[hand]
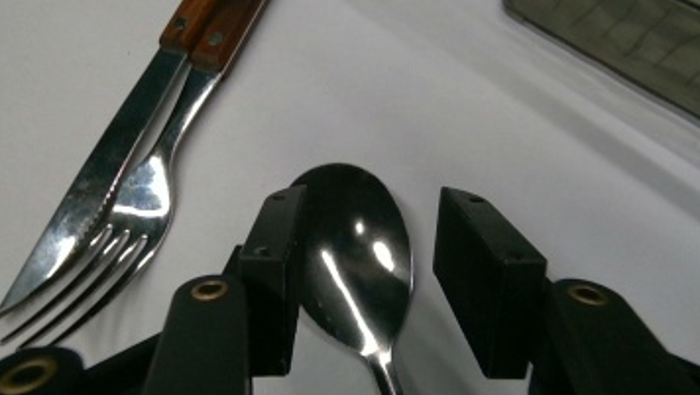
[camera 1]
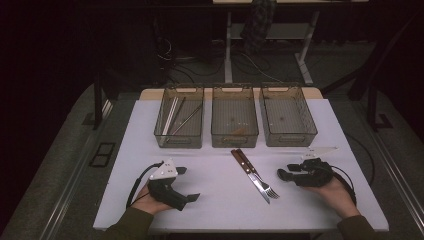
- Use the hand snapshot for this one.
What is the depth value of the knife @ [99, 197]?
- 13.3 cm
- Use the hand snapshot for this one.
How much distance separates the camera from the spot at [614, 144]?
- 13.7 cm
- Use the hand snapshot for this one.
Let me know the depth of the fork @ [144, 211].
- 13.3 cm
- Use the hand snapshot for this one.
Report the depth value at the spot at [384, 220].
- 10.8 cm
